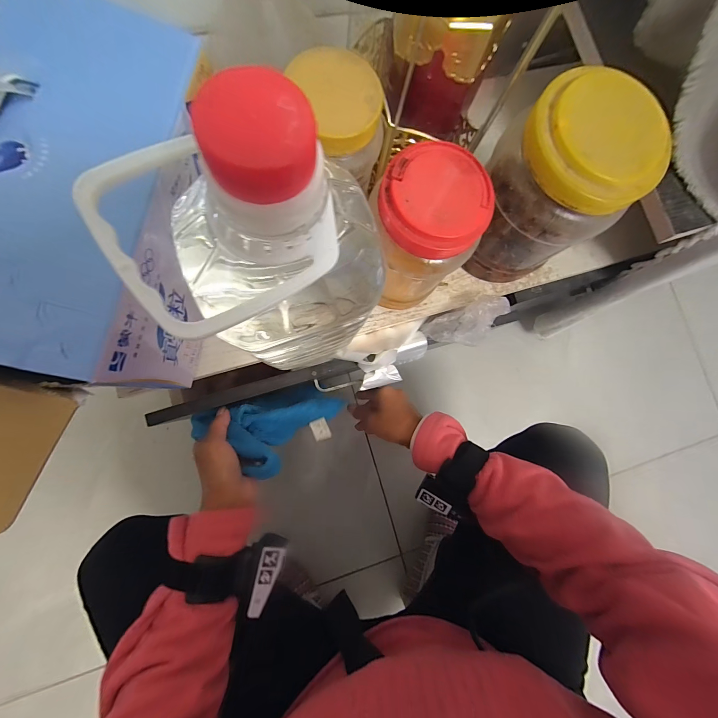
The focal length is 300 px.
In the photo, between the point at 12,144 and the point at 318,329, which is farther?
the point at 318,329

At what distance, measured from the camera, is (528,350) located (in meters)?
0.680

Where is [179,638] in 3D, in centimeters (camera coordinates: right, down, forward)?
(-14.9, 23.3, 25.3)

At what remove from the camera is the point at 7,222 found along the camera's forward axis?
186 mm

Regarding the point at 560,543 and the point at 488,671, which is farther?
the point at 560,543

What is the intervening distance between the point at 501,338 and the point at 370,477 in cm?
41.6

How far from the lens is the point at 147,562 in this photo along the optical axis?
374 mm

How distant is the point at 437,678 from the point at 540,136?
1.336 ft

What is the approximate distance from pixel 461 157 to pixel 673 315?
84.5 cm

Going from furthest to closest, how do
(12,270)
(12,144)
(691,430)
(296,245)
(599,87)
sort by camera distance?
1. (691,430)
2. (599,87)
3. (12,144)
4. (12,270)
5. (296,245)

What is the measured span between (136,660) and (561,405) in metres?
0.780

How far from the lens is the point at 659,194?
293 mm

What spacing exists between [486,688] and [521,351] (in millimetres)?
598

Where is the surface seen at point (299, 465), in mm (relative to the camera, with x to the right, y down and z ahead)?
(-119, 216, 612)

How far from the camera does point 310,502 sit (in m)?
0.608

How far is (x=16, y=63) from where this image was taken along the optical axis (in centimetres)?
20.5

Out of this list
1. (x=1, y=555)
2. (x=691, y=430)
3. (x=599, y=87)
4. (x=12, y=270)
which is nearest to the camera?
(x=12, y=270)

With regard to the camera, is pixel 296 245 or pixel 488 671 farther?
pixel 488 671

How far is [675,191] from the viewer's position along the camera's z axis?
0.295 m

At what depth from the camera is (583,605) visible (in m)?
0.229

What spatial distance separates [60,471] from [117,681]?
481mm

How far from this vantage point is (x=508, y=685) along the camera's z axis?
0.659ft

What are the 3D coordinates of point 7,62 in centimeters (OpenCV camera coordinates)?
(-23.4, -19.7, 20.2)
